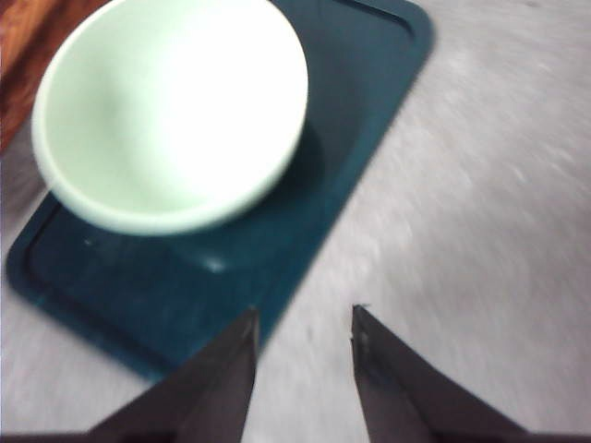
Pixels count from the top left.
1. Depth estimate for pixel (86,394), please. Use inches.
Approx. 8.9 inches
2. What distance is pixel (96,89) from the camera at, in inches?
Approx. 8.8 inches
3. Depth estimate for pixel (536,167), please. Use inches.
Approx. 9.0 inches
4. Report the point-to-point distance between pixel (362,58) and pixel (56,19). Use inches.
Approx. 7.2 inches
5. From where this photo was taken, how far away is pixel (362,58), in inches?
Approx. 10.0 inches
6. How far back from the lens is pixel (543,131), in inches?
Approx. 9.2 inches
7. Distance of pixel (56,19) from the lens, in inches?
Approx. 9.8 inches
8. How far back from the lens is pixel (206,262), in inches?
Approx. 9.2 inches
